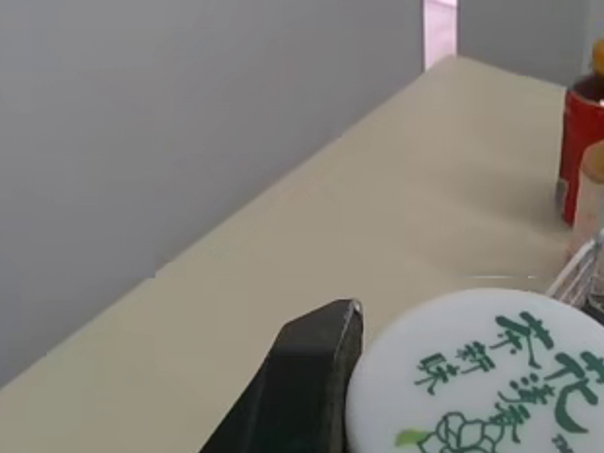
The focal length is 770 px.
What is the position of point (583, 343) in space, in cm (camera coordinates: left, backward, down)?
(-2.9, -7.6, 1.2)

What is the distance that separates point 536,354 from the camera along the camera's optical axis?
2.97 inches

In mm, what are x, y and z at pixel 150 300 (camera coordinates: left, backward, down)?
(117, -620, 58)

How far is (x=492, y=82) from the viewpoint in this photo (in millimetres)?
801

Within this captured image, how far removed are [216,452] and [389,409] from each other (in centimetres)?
1.7

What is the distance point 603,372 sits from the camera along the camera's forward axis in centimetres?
7.2

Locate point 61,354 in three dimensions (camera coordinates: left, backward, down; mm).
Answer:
(176, -589, 95)

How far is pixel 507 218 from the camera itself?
2.032 ft

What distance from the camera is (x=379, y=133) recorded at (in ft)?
2.484

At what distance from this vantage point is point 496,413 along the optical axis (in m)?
0.071

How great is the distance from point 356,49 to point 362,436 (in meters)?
0.875

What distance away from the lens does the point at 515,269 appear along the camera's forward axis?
0.574 meters

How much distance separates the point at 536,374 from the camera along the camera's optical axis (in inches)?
2.89

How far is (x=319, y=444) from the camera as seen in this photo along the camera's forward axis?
66mm
